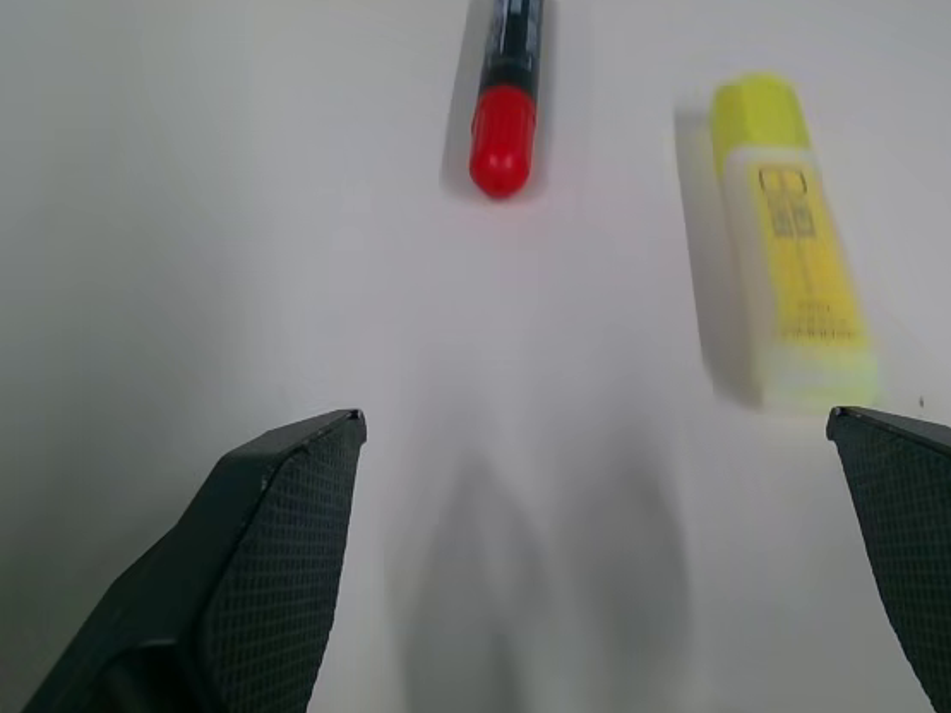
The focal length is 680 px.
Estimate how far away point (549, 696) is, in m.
0.126
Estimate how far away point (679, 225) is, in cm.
20.2
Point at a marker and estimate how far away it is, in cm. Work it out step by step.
Pixel: (509, 79)
Endpoints: (479, 85), (537, 88)
Size in pixels = sqrt((537 - 479)^2 + (88 - 85)^2) = 58 px
Real size ≈ 1.7 cm
Distance = focal length * real size / size in pixels = 680 * 1.7 / 58 = 19.9 cm
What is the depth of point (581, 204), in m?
0.204
